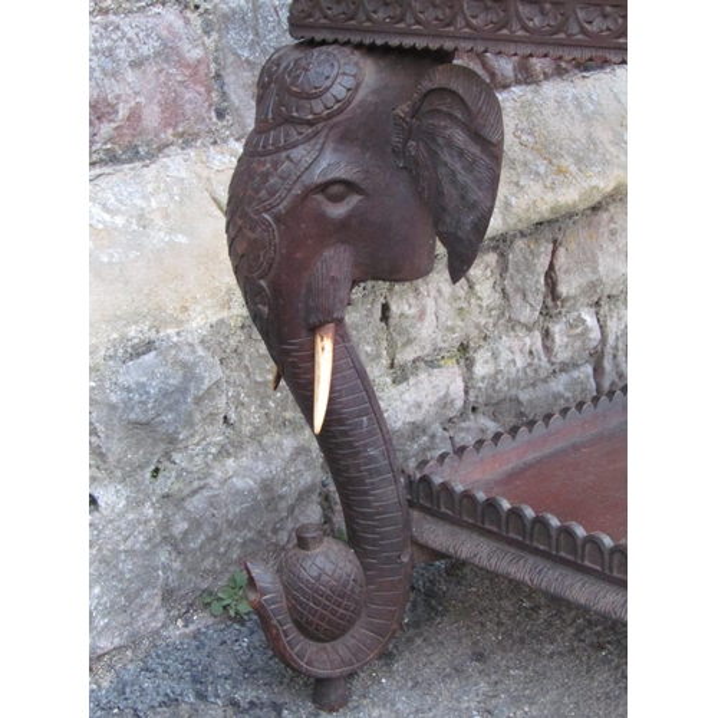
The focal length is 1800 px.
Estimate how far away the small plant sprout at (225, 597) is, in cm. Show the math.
Endpoints: (201, 598), (247, 598)
True span ≈ 3.7 cm
Apparent span = 247 - 201 = 46 px
Distance = focal length · true span / apparent span = 1800 · 3.7 / 46 = 144.8 cm
